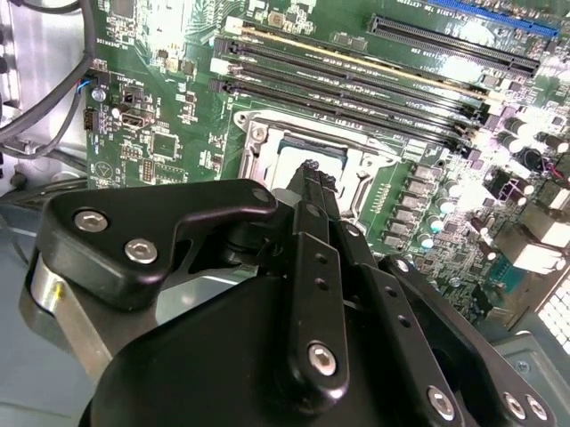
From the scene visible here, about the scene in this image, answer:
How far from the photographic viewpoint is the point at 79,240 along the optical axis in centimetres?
6.7

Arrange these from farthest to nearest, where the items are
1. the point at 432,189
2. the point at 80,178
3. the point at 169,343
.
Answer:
1. the point at 80,178
2. the point at 432,189
3. the point at 169,343

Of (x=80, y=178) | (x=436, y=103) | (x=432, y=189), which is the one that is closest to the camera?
(x=436, y=103)

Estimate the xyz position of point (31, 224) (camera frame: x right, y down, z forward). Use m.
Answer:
(-0.191, 0.010, 0.265)

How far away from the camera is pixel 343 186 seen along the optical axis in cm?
22.3

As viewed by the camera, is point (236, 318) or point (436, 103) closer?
point (236, 318)

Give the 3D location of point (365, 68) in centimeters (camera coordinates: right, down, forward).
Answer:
(4.5, -7.9, 19.4)

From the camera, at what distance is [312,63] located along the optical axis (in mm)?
193

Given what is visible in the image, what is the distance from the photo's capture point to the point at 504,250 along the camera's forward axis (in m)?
0.228

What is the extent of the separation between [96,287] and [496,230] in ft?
0.811

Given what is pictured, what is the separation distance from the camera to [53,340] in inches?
3.13

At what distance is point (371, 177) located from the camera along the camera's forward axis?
22.1 centimetres

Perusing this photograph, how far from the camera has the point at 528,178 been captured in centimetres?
21.9

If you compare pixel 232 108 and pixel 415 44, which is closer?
pixel 415 44

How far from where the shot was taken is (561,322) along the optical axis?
0.204 metres

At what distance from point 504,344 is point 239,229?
20.7 centimetres

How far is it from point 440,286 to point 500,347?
0.055 meters

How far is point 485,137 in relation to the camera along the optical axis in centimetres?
19.2

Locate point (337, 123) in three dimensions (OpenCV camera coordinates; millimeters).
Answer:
(32, -52, 209)

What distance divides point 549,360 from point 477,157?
12.5cm

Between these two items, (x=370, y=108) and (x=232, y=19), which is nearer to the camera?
(x=232, y=19)

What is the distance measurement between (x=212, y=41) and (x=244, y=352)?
179 mm

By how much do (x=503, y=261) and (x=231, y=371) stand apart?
24.5cm
